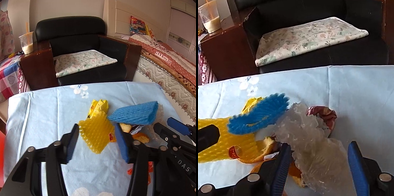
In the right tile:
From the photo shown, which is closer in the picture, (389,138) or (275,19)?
(389,138)

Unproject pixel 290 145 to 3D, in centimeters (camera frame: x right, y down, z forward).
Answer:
(-0.5, 3.7, 12.4)

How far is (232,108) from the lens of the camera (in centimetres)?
27.6

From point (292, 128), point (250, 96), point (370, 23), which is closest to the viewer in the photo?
point (292, 128)

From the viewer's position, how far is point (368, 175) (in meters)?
0.072

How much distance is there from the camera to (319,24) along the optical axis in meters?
0.785

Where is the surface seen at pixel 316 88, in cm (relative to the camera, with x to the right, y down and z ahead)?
(3.2, -1.4, 25.6)

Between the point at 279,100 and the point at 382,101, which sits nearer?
the point at 279,100

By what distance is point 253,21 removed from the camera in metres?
0.704

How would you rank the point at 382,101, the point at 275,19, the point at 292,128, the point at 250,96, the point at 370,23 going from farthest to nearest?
the point at 275,19 → the point at 370,23 → the point at 250,96 → the point at 382,101 → the point at 292,128

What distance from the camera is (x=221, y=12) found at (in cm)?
98.1

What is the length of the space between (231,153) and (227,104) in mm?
135

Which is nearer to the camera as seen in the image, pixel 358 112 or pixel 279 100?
pixel 279 100

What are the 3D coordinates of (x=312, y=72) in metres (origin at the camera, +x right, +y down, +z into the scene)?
(0.028, -0.043, 0.277)

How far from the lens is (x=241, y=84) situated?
0.303 meters

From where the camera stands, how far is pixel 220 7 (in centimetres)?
95.7

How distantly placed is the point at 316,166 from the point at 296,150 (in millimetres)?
21

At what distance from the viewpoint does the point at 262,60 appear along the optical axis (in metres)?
0.604

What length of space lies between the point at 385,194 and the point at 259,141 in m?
0.160

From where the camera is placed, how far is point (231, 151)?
17.2 cm

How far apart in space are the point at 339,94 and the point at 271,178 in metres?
0.185

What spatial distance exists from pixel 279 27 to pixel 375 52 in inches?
23.37

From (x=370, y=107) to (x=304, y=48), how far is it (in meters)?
0.464
